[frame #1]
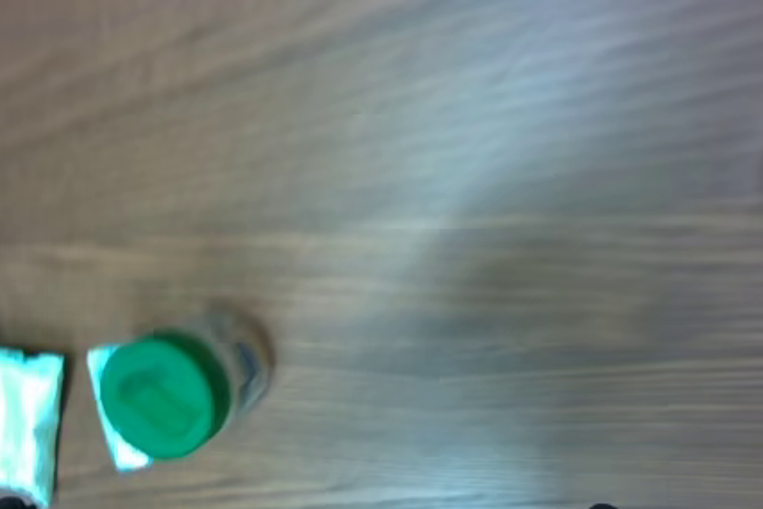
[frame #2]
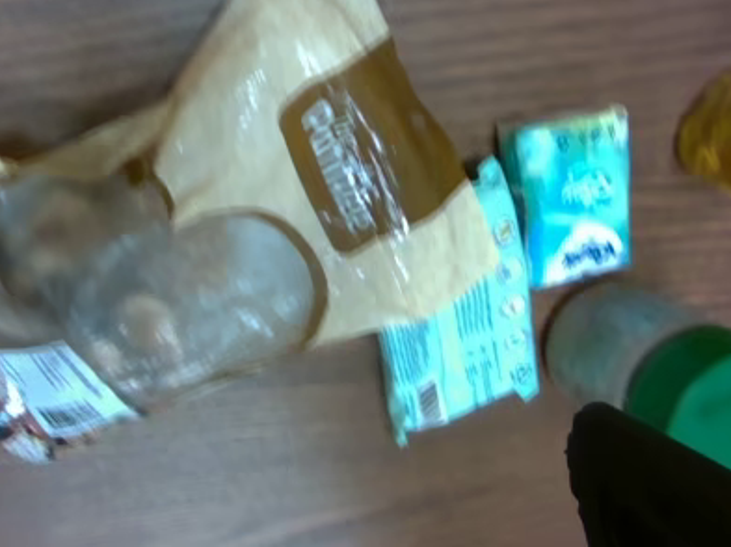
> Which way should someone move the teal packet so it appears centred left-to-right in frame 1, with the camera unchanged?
Right
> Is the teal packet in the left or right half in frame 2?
Right
